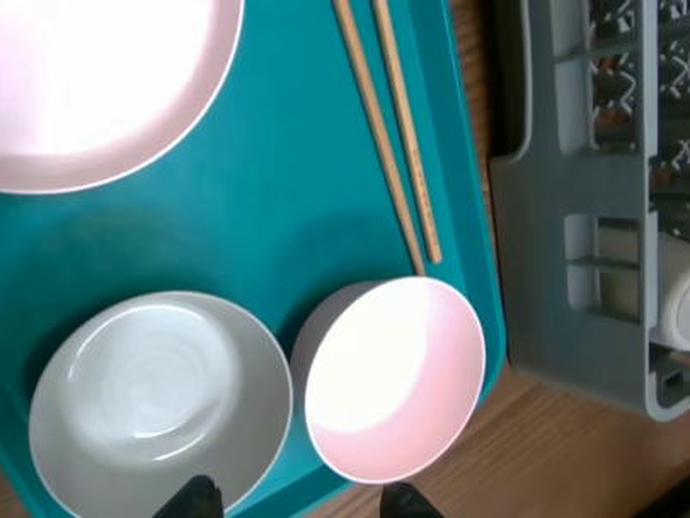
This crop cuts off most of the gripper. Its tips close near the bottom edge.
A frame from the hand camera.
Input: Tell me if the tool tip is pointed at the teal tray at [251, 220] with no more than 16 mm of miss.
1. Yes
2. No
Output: 2
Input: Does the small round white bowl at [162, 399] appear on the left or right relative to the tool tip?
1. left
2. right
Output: 1
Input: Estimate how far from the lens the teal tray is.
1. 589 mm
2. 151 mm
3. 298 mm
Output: 3
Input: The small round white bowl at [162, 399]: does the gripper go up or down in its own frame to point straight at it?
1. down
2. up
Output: 1
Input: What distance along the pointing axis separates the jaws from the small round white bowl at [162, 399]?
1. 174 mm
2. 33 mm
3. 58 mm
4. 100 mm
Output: 1
